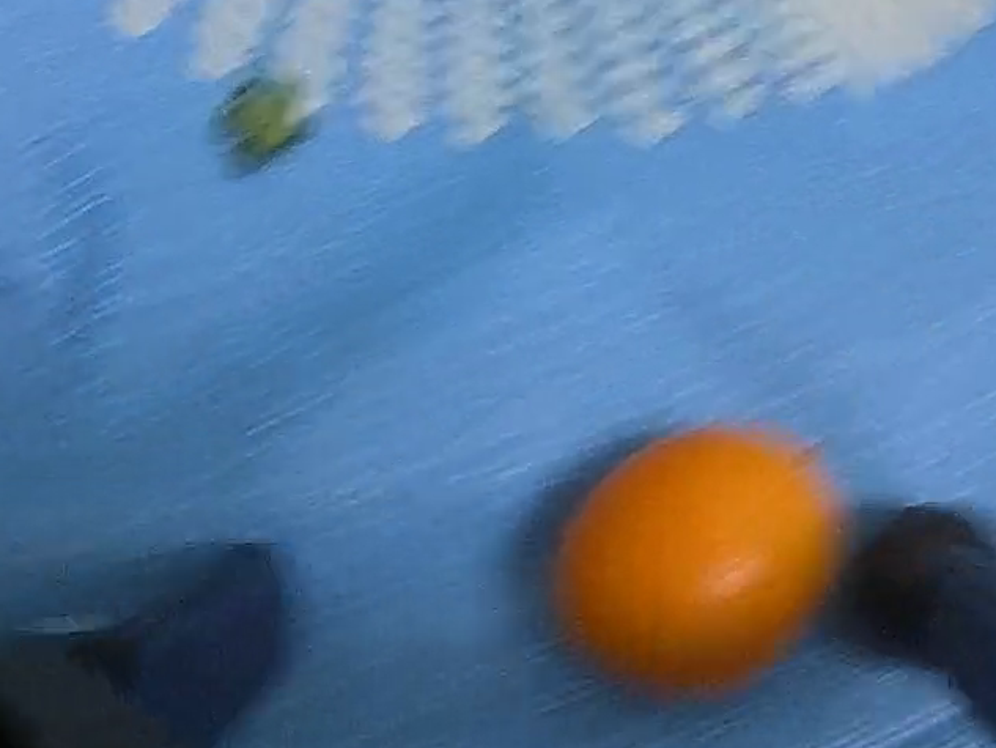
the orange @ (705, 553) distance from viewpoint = 14.6 cm.
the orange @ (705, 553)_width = 3.4 cm.
